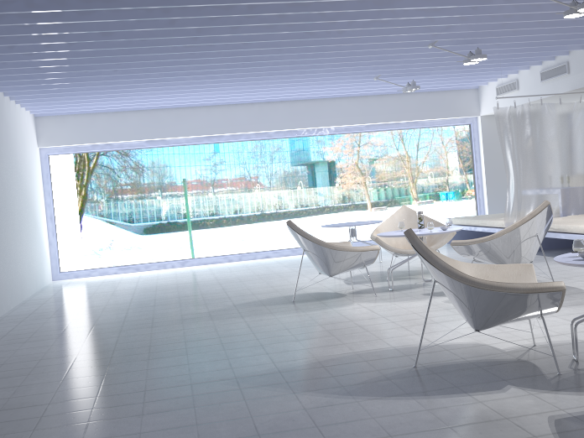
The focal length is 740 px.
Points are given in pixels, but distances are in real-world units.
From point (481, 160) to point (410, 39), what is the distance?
5205mm

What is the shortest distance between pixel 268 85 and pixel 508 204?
3.49 m

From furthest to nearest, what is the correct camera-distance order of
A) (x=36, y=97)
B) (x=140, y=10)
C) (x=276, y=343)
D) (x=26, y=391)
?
(x=36, y=97) → (x=140, y=10) → (x=276, y=343) → (x=26, y=391)

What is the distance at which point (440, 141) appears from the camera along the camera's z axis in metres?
14.0

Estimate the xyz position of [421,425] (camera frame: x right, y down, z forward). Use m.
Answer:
(0.54, 0.86, 3.07)

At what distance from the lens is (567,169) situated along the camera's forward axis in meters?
9.54

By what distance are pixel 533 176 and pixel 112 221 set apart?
23.6ft

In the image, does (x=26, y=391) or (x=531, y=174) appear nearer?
(x=26, y=391)

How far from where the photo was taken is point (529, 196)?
9416 mm

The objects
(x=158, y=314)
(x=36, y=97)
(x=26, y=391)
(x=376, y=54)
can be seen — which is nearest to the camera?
(x=26, y=391)

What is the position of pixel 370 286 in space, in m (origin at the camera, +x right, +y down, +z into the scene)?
(0.72, 0.62, 6.79)

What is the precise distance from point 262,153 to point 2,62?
21.5 ft

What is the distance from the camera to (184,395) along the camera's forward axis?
12.8 ft

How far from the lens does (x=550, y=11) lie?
675cm

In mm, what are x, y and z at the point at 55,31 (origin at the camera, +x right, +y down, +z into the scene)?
(-1902, -1511, 6042)

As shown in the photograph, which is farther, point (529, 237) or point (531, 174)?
point (531, 174)

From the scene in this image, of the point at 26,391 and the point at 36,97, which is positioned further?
the point at 36,97

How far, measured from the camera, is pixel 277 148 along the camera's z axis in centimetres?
1348

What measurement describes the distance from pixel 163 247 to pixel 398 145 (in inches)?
185

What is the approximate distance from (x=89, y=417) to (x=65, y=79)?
18.4ft

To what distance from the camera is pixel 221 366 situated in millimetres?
4515

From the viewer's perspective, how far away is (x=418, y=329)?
16.6 ft

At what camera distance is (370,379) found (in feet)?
12.7
